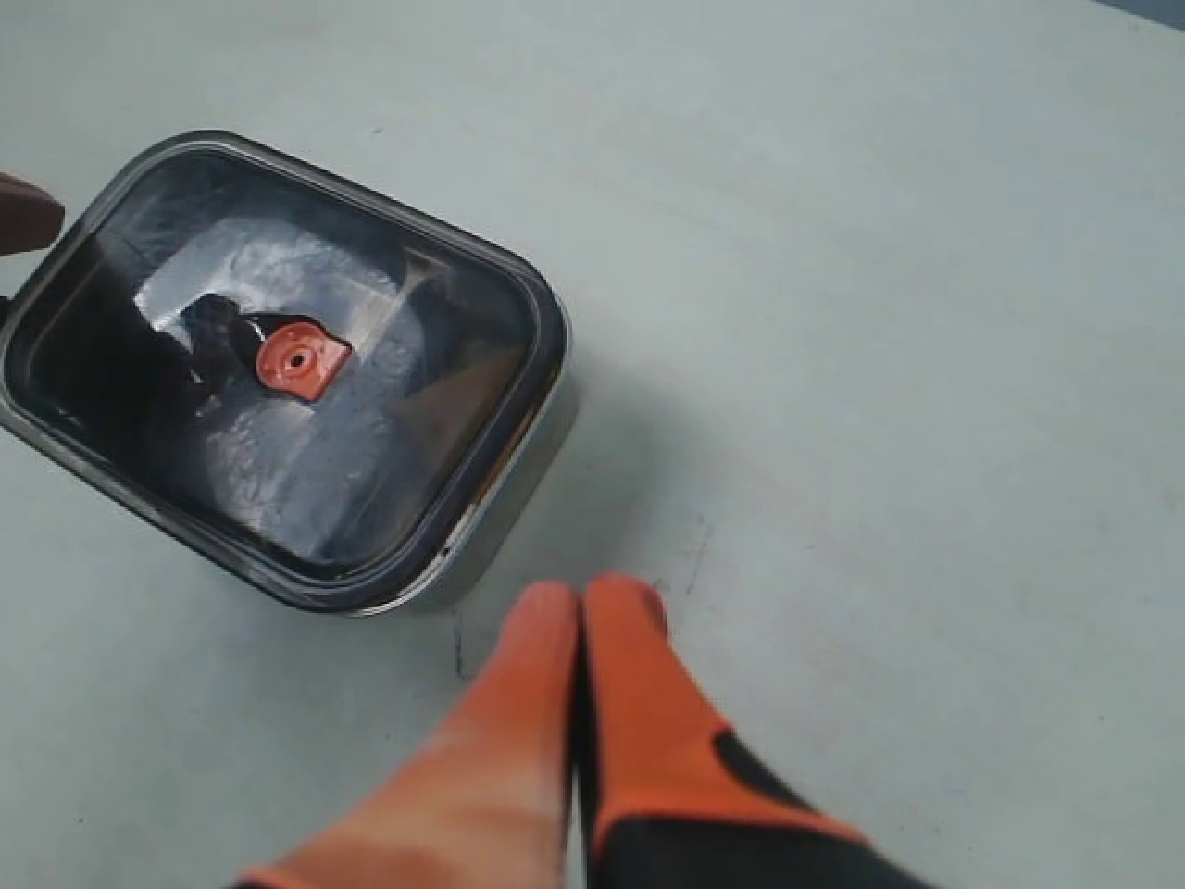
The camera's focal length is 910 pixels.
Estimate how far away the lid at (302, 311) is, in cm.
34.7
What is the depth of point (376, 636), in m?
0.380
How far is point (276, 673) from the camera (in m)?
0.383
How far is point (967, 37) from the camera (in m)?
0.433
